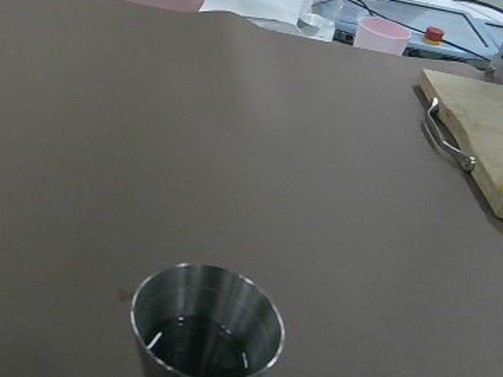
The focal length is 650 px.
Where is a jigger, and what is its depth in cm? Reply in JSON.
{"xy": [210, 333], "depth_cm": 21.9}
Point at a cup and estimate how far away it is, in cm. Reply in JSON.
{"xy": [380, 34], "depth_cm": 88.6}
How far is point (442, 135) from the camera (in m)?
0.583
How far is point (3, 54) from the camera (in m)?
0.571
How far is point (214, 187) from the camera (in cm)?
46.1
